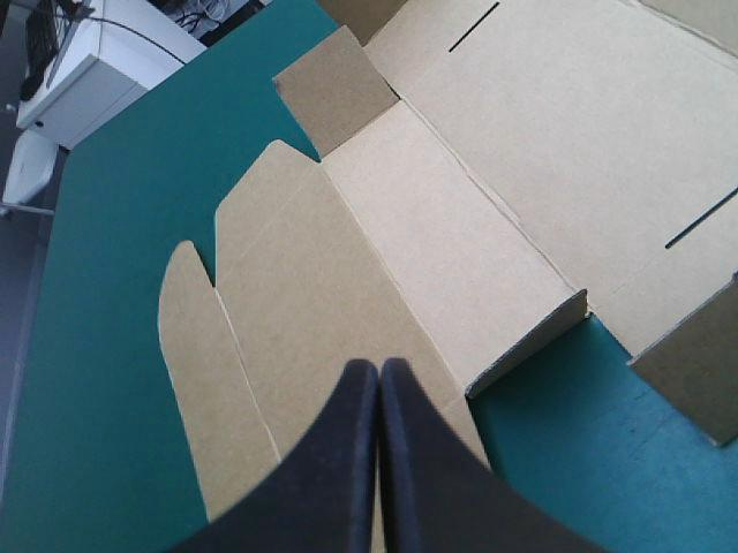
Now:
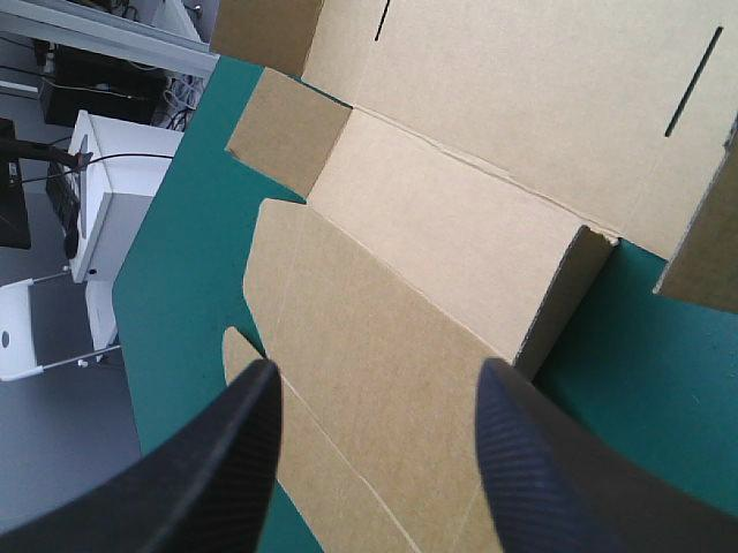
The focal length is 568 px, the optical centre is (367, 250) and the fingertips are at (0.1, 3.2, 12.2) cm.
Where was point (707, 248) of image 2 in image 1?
[682, 347]
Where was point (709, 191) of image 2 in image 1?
[705, 305]
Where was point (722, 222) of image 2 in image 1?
[703, 332]
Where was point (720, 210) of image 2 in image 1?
[706, 322]
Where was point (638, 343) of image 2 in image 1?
[568, 403]
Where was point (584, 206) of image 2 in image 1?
[572, 275]
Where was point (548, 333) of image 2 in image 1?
[503, 370]
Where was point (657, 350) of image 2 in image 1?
[582, 415]
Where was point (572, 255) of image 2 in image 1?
[558, 314]
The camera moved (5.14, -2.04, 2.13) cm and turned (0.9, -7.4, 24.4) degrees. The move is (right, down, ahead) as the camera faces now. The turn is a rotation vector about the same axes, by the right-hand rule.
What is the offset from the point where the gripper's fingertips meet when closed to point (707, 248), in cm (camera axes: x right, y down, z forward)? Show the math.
Same point in image 1: (682, 347)
Lens distortion: small
Without the rotation = (682, 347) rotated by (-0.9, 7.4, -24.4) degrees = (800, 197)
Parallax in x = 800 - 707 = 93 px
Pixels from centre = 800 - 367 = 433 px
Depth = (focal length · move right - pixels from centre · move ahead) / parallax = (568 · 5.14 - 433 · 2.13) / 93 = (2919.52 - 922.29) / 93 = 1997.23 / 93 = 21.5 cm
Right of the camera ≈ 12.7 cm
Down from the camera ≈ -0.1 cm
From the fingertips = (right, down, depth) - fingertips = (12.7, -0.1, 21.5) - (0.1, 3.2, 12.2) = (12.6, -3.3, 9.3) cm
Between the fingers? no
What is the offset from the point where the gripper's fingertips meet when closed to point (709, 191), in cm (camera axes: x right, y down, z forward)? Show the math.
Same point in image 1: (705, 305)
Lens distortion: small
Without the rotation = (705, 305) rotated by (-0.9, 7.4, -24.4) degrees = (805, 145)
Parallax in x = 805 - 709 = 96 px
Pixels from centre = 805 - 367 = 438 px
Depth = (focal length · move right - pixels from centre · move ahead) / parallax = (568 · 5.14 - 438 · 2.13) / 96 = (2919.52 - 932.94) / 96 = 1986.58 / 96 = 20.7 cm
Right of the camera ≈ 12.3 cm
Down from the camera ≈ -2.1 cm
From the fingertips = (right, down, depth) - fingertips = (12.3, -2.1, 20.7) - (0.1, 3.2, 12.2) = (12.2, -5.3, 8.5) cm
Between the fingers? no
